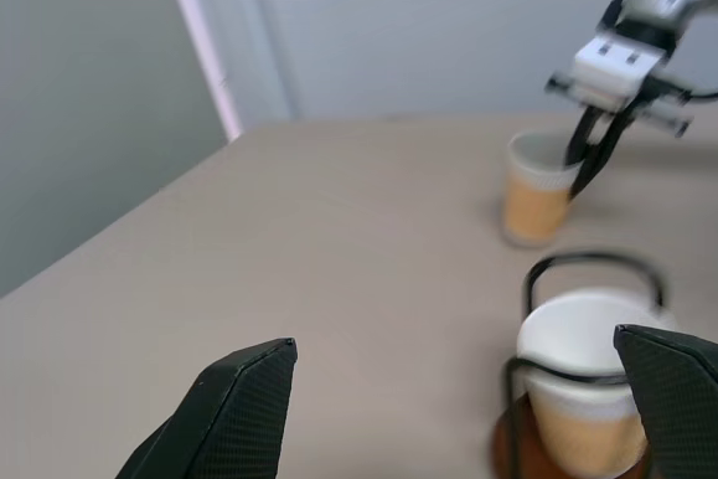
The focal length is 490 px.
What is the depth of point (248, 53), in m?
0.927
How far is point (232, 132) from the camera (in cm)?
96.3
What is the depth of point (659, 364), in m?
0.088
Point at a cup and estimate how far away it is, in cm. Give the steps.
Pixel: (541, 180)
Endpoints: (507, 186), (569, 191)
Size in pixels = √((569 - 507)² + (191 - 186)²) = 62 px
Real size ≈ 5.0 cm
Distance from the camera = focal length × real size / size in pixels = 490 × 5.0 / 62 = 39.5 cm
